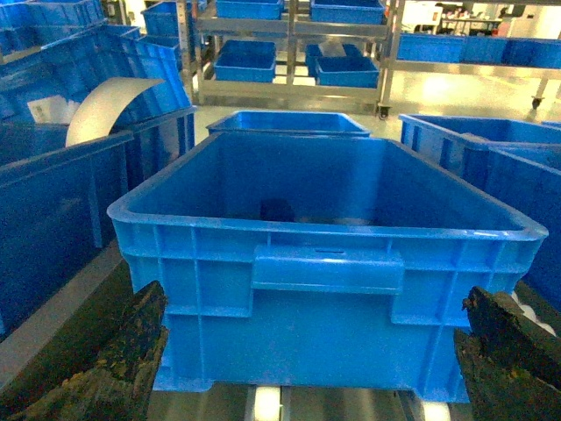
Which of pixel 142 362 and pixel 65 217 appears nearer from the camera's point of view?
pixel 142 362

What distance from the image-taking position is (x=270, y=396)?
30.6 cm

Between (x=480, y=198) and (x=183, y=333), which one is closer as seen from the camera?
(x=183, y=333)

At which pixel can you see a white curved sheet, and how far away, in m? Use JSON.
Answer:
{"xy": [105, 105], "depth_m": 0.576}

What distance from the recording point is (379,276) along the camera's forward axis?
24.0 centimetres

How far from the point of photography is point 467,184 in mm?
366

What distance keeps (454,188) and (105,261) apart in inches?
17.04

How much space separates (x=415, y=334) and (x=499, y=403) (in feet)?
0.694

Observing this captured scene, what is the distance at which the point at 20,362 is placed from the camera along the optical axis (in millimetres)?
308

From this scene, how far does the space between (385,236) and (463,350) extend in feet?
0.471

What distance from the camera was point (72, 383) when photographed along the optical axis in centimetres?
6.4

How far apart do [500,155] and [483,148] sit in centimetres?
5.1

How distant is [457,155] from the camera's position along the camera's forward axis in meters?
0.700

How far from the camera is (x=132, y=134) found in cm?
60.5

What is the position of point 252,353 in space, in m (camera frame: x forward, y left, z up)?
(0.290, 0.030, -0.110)

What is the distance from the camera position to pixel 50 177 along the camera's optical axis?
1.348 ft

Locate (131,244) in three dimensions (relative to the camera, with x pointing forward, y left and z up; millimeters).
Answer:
(252, 113, -18)

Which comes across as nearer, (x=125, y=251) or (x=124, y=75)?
(x=125, y=251)
